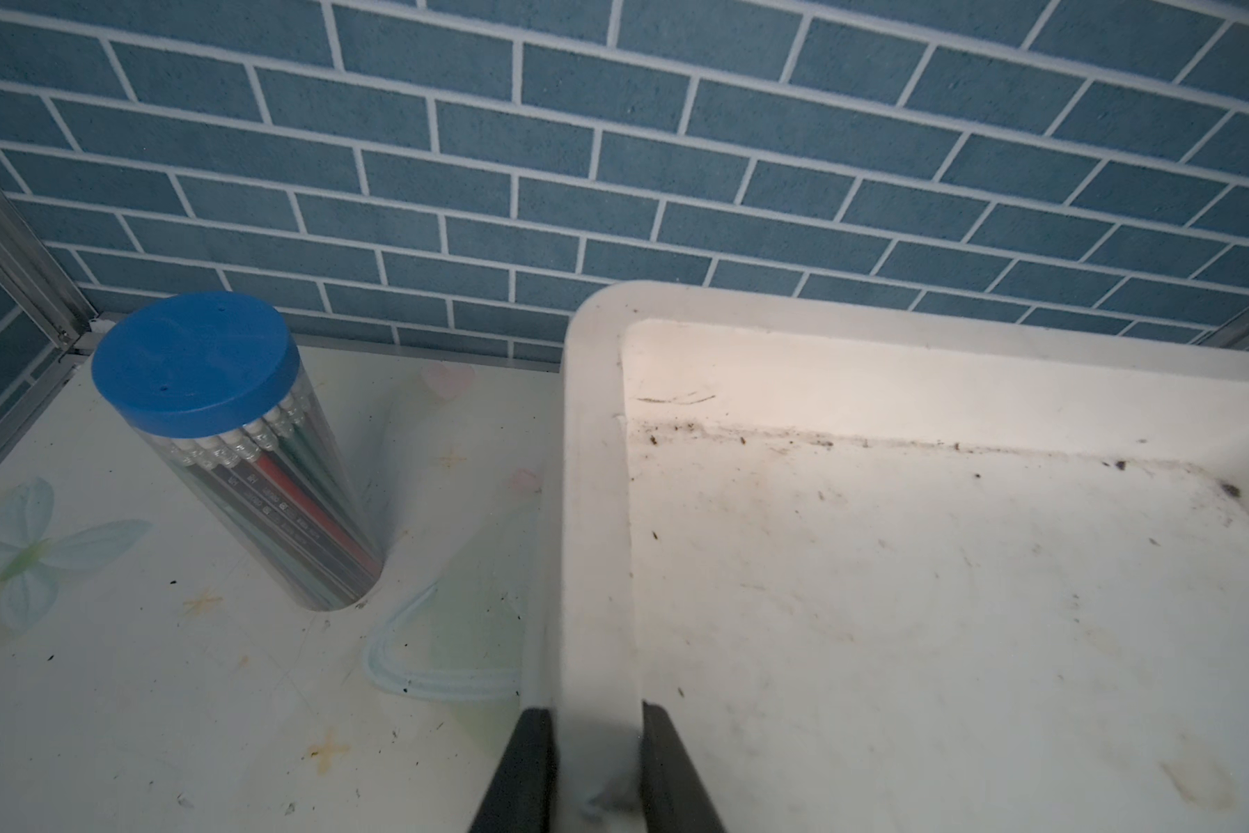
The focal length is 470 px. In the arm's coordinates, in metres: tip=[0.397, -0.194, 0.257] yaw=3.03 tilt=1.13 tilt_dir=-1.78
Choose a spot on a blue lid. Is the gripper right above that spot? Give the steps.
Blue lid: at (195, 363)
Spot straight below the gripper: (591, 713)
Gap right in the image ≈ -0.151 m
Gap up in the image ≈ 0.123 m
Image right, in the arm's axes = (cos(yaw), sin(yaw)) = (cos(3.03), sin(3.03)) = (-0.994, 0.111)
Image up, in the arm's axes = (-sin(yaw), cos(yaw)) = (-0.111, -0.994)
Move = gap right × image right + gap up × image up = -0.151 × (-0.994, 0.111) + 0.123 × (-0.111, -0.994) = (0.136, -0.139) m
Goal = tip + move = (0.397, -0.194) + (0.136, -0.139) = (0.533, -0.333) m
Distance to move = √(0.136² + (-0.139)²) = 0.194 m
Lined up (within 0.02 m)? 0.194 ≥ 0.02, so no
